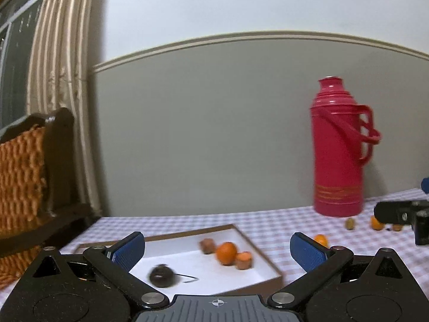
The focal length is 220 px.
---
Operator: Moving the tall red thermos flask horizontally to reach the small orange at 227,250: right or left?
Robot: Left
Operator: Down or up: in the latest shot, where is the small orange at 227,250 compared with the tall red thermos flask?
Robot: Down
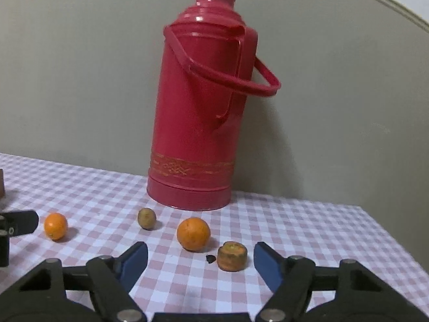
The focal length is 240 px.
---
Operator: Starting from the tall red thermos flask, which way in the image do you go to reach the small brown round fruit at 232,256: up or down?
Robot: Down
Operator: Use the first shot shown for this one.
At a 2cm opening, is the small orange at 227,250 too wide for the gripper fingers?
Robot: Yes
